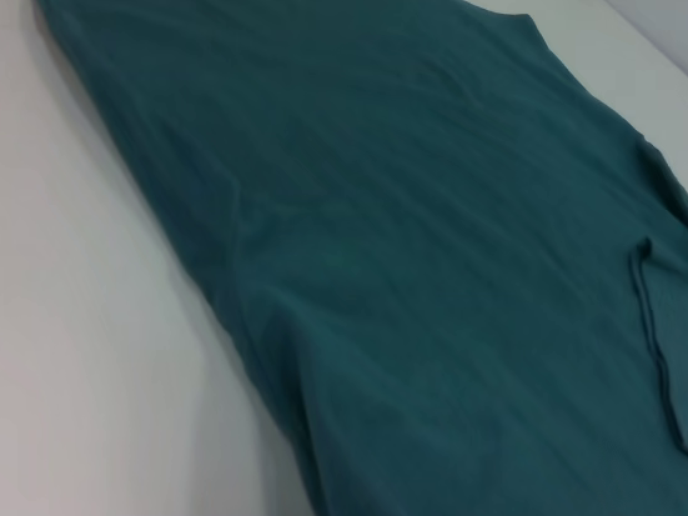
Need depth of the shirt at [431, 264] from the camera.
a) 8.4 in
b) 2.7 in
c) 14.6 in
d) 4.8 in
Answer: c)
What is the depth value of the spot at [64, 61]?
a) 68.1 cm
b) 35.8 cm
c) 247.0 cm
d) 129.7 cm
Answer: b)
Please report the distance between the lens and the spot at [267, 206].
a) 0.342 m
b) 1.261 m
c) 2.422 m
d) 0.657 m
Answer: a)
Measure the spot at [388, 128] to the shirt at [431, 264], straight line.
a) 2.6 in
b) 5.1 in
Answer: b)
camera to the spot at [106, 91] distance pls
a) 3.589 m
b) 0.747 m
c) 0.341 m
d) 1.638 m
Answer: c)
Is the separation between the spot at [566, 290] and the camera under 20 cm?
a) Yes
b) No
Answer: b)
